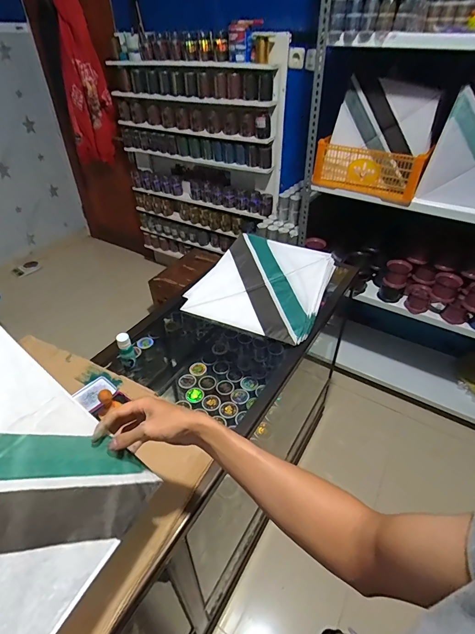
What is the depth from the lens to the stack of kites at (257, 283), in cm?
105.0
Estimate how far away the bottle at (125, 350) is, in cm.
81.4
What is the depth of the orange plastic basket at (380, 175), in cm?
134.5
